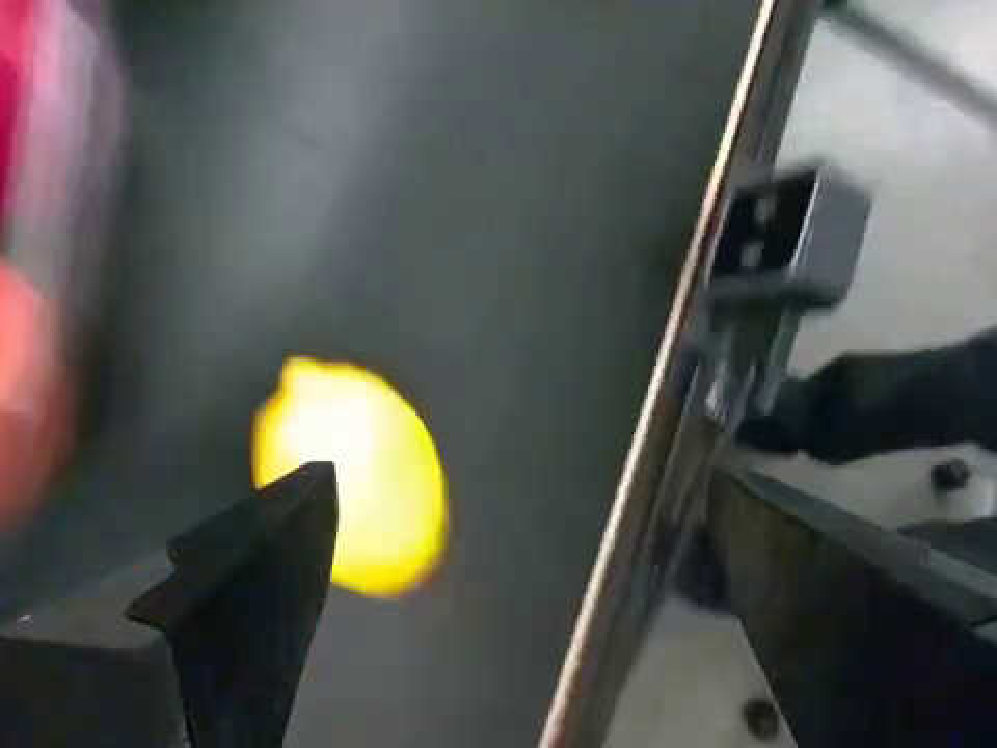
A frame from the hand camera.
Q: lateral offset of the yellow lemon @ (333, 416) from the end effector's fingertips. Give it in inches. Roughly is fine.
left: 2
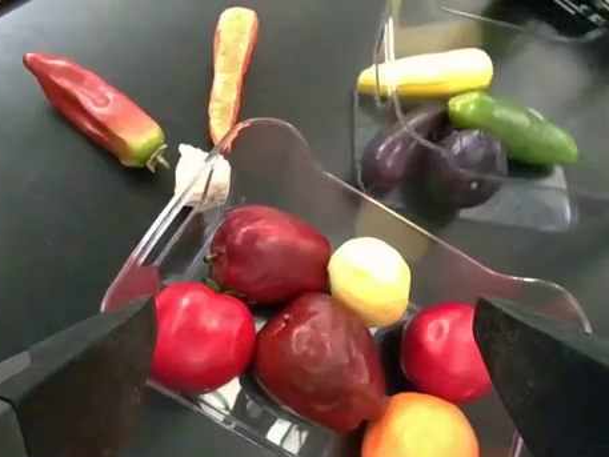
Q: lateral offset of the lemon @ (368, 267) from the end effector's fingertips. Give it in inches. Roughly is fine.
right: 2
